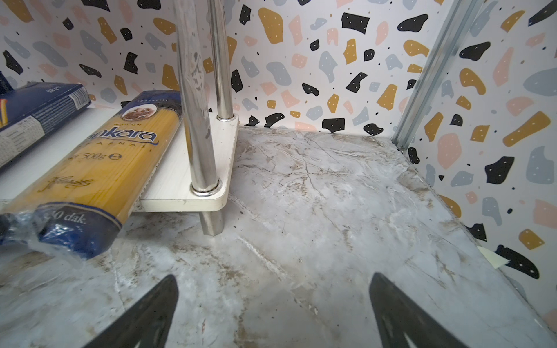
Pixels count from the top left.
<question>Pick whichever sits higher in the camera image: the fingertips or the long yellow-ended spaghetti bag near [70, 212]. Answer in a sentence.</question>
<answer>In the camera image, the long yellow-ended spaghetti bag near [70, 212] appears higher than the fingertips.</answer>
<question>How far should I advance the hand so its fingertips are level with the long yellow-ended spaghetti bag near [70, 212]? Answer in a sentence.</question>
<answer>Along the gripper's pointing direction, the long yellow-ended spaghetti bag lies ahead of the fingertips by 4.1 centimetres.</answer>
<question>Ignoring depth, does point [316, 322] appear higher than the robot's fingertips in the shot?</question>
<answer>No.</answer>
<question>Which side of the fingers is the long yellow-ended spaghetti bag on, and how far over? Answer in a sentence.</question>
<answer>I need to move sideways to line up with the long yellow-ended spaghetti bag, and the move is 13.6 centimetres to the left.</answer>
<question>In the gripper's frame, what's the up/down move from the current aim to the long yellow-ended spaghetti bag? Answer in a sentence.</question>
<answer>In end-effector coordinates, the vertical delta from the gripper's pointing axis to the long yellow-ended spaghetti bag is 0.8 centimetres up.</answer>
